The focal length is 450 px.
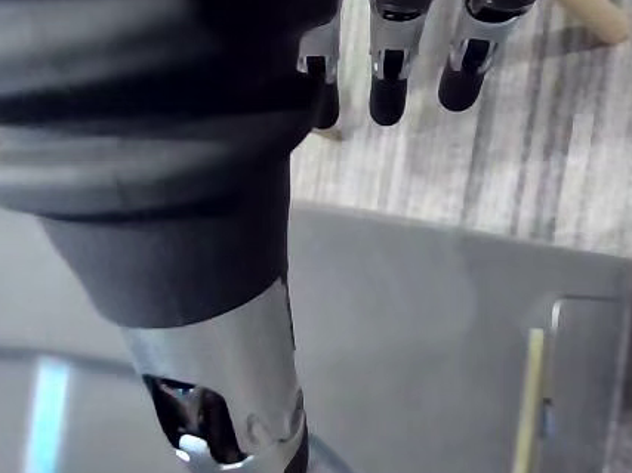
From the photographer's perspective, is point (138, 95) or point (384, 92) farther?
point (384, 92)

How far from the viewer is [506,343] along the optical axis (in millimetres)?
260

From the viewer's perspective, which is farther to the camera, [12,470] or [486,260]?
[486,260]

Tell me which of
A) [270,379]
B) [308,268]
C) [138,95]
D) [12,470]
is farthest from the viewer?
[308,268]

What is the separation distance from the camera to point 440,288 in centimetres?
22.9

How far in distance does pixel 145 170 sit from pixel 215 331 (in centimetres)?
2.4

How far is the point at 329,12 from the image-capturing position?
0.187 feet

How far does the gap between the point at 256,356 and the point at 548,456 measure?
308 millimetres

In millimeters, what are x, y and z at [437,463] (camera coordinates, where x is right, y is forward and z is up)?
(64, 234, -119)

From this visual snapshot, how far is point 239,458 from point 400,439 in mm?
170

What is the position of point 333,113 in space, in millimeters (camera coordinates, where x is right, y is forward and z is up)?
(7, 164, 46)

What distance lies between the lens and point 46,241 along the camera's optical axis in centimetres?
13.9

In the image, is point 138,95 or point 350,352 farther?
point 350,352

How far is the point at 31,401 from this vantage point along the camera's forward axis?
13.9 centimetres

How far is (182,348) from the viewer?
2.45 inches

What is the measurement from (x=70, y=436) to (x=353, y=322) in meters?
0.110

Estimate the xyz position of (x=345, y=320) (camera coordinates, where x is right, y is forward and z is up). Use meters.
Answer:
(0.013, 0.197, -0.037)

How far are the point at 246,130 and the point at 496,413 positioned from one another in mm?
264

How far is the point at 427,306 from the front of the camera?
22.4cm

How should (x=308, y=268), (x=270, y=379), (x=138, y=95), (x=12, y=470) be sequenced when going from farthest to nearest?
1. (x=308, y=268)
2. (x=12, y=470)
3. (x=270, y=379)
4. (x=138, y=95)

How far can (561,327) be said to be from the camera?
0.953 feet

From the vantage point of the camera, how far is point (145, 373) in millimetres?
66
